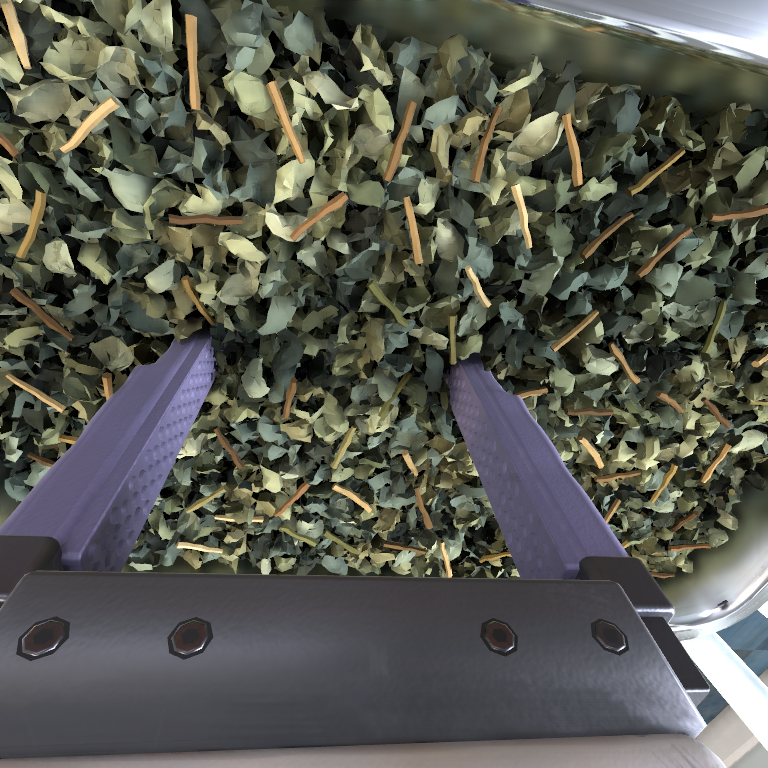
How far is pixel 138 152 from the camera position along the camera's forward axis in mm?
112

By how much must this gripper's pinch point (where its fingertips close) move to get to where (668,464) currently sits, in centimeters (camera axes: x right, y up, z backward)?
(13.0, -4.4, -1.3)

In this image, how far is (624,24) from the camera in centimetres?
9.2

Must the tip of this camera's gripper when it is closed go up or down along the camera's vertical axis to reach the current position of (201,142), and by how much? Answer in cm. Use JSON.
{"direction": "up", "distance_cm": 4.6}

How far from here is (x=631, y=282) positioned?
140 mm

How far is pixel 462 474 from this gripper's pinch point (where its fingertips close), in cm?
6.9

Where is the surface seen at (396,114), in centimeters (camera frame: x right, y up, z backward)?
(0.3, 6.7, -11.3)

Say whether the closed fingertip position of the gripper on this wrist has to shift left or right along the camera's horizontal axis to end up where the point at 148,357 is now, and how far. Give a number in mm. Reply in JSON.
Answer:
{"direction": "left", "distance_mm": 59}

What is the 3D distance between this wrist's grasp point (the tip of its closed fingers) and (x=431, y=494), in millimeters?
66

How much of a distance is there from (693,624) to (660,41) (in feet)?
0.74

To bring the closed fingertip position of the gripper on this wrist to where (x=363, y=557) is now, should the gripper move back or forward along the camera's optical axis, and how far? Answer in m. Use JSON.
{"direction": "forward", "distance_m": 0.019}

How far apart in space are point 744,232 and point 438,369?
10.1cm

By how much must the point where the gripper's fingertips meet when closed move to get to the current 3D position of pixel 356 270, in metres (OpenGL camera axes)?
(0.009, 0.021, 0.034)

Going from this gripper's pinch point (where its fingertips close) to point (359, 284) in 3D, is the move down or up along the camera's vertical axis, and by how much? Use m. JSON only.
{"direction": "up", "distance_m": 0.020}

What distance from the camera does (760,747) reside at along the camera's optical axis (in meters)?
1.28

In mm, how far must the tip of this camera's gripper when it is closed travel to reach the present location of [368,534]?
76

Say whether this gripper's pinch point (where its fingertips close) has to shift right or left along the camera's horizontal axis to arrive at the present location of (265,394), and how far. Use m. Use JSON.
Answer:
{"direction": "left", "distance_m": 0.020}

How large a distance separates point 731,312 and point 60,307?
216 mm

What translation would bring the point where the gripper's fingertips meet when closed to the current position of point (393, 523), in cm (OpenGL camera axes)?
(2.1, -6.7, -1.2)

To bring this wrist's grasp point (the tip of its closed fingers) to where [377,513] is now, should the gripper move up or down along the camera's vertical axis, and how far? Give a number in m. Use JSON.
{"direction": "down", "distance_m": 0.063}
